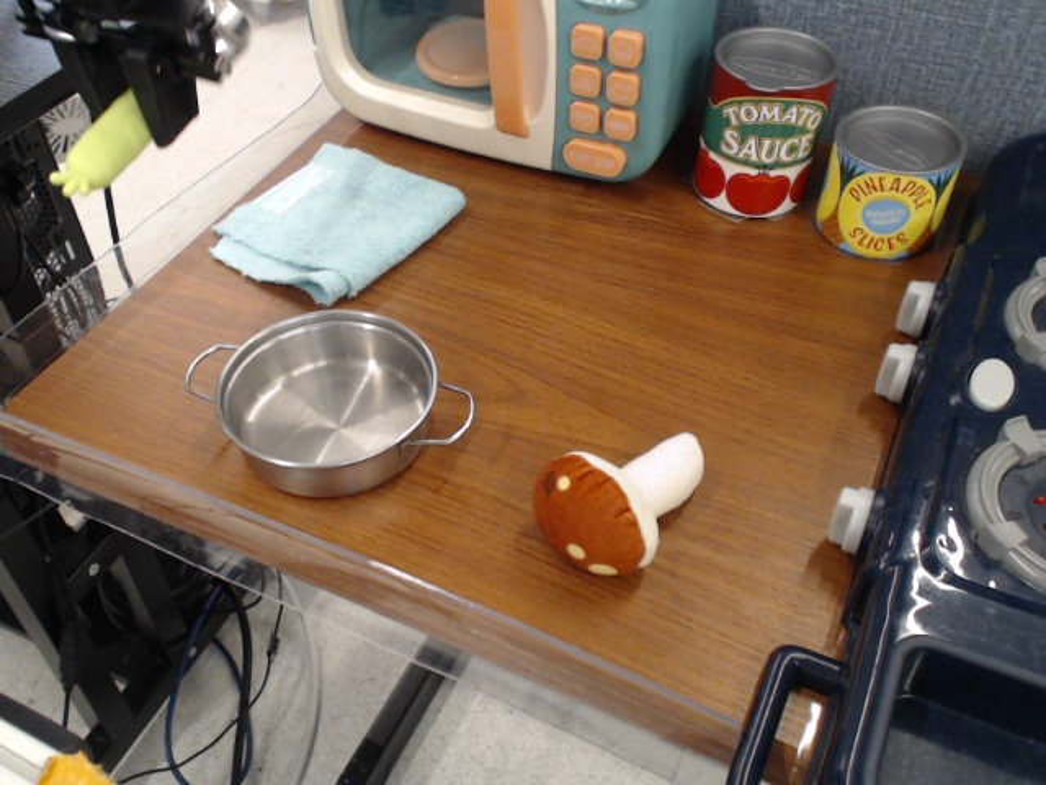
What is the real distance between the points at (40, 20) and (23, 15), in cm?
0.9
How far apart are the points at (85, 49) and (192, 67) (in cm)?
4.9
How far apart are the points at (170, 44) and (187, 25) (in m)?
0.026
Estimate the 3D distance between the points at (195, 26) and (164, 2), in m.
0.022
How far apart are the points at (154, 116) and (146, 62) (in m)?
0.031
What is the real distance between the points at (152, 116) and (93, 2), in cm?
5.3
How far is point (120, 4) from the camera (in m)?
0.396
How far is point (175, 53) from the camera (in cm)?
40.9
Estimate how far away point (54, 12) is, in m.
0.416
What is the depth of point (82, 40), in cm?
41.8
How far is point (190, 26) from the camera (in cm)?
39.1
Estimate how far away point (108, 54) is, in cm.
42.5
